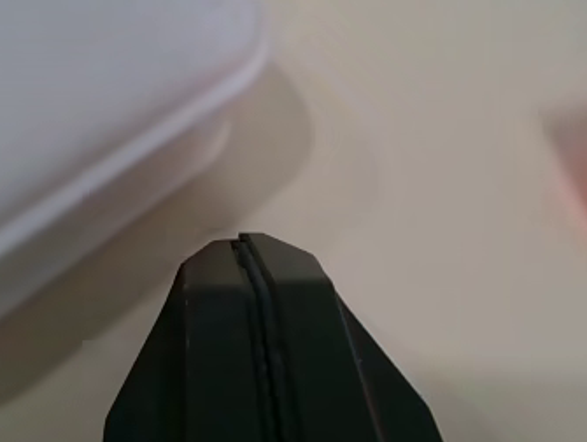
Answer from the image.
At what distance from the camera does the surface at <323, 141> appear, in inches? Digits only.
4.7

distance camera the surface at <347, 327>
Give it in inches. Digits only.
2.8

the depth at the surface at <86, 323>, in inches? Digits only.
3.5

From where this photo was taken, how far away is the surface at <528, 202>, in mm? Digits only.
131

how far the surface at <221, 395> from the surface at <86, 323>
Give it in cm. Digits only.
3.5

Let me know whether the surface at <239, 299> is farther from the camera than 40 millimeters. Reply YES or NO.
YES

